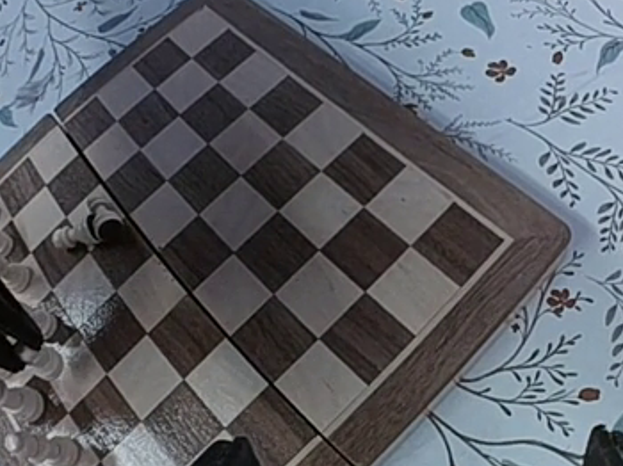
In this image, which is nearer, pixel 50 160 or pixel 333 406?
pixel 333 406

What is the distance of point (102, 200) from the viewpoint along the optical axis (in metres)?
0.32

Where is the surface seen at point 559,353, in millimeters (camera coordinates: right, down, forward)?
(112, 58, 260)

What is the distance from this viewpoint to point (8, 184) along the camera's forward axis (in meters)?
0.35

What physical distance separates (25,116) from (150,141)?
14.5cm

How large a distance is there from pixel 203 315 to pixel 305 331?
50 mm

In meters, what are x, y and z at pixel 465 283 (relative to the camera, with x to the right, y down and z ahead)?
(0.067, 0.023, 0.260)

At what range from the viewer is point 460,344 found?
0.820ft

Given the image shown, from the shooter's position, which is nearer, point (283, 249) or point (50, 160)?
point (283, 249)

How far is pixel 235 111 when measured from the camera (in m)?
0.33

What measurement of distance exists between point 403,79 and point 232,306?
166 mm

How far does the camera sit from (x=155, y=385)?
0.903 ft

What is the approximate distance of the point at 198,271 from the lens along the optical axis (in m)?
0.29

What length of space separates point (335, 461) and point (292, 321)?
0.07 metres

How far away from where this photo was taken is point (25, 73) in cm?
43.2

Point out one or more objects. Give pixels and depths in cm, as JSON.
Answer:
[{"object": "board", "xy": [314, 287], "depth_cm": 27.7}]

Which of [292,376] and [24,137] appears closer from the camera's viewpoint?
[292,376]

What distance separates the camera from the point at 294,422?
0.25 meters
